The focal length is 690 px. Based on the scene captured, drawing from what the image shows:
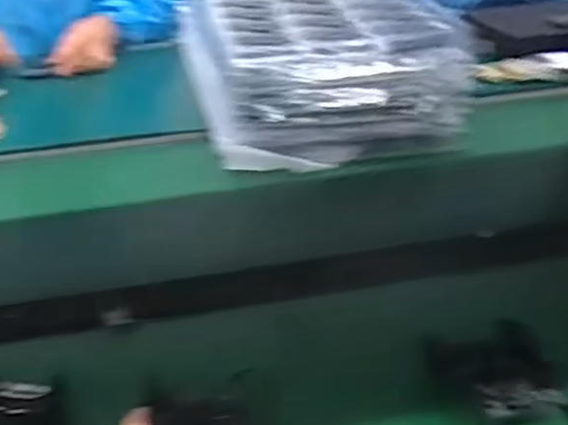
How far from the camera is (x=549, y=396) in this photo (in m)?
0.536

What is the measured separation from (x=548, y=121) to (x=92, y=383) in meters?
0.951

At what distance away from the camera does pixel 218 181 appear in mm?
963

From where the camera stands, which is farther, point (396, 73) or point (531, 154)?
point (531, 154)

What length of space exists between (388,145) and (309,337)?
1.215ft

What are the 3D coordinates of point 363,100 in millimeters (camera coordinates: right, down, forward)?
(94, -135, 872)

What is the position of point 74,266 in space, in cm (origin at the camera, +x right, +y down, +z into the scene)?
(-31.0, 8.0, 99.0)

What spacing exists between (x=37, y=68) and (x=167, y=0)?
260 millimetres

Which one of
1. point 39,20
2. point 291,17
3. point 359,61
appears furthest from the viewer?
point 39,20

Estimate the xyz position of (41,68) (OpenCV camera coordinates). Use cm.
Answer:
(-39.0, -23.1, 109.2)

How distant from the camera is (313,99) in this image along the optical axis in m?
0.854

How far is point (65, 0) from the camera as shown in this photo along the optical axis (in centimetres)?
118.4

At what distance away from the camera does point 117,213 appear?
3.218 feet

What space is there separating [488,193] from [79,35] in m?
0.743

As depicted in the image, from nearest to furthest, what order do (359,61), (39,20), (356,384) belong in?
1. (356,384)
2. (359,61)
3. (39,20)

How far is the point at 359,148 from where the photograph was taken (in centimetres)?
90.1

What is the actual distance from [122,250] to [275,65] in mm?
352

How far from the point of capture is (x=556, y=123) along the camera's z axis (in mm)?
1217

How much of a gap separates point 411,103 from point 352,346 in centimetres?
40.5

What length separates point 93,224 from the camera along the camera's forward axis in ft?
3.228

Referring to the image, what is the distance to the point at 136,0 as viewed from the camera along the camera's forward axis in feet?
3.936

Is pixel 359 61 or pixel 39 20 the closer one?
pixel 359 61
